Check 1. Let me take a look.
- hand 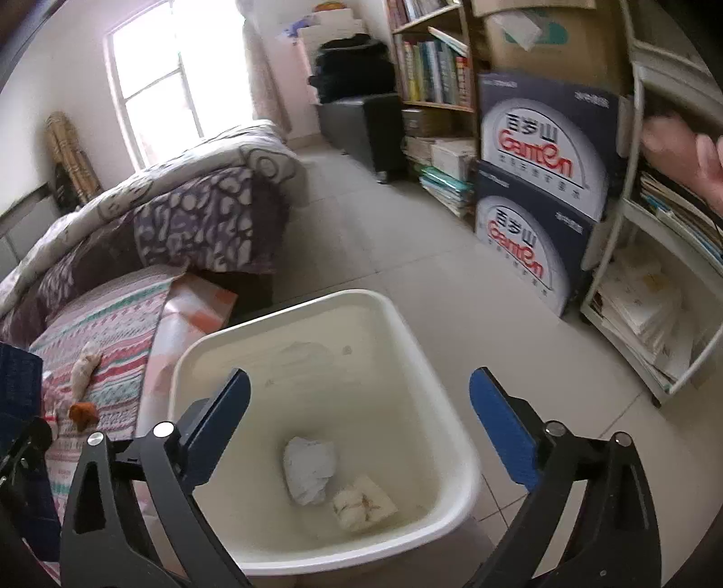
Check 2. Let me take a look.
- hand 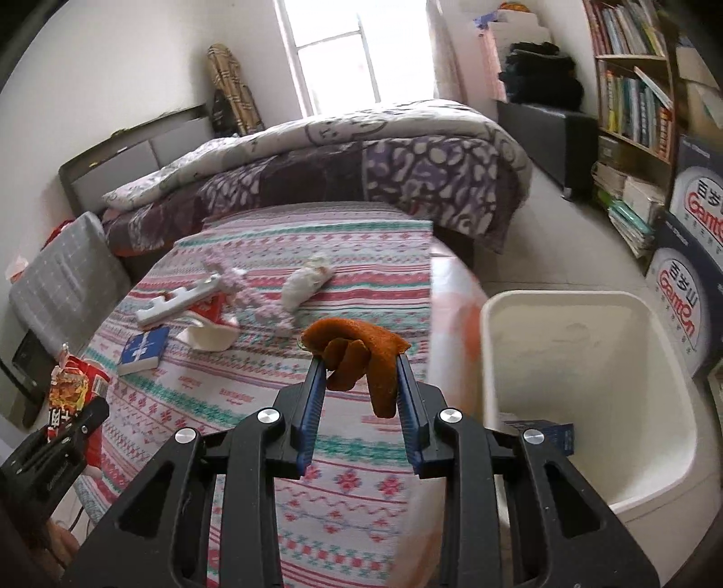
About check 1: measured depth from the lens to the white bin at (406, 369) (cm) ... 22.6
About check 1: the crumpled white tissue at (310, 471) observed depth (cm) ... 33.2
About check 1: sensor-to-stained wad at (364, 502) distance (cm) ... 30.0
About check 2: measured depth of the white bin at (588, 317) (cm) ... 23.8
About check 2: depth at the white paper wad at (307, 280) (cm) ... 29.9
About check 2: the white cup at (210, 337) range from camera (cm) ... 27.1
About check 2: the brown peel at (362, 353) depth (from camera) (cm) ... 11.4
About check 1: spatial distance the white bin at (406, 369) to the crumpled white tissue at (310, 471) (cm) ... 23.9
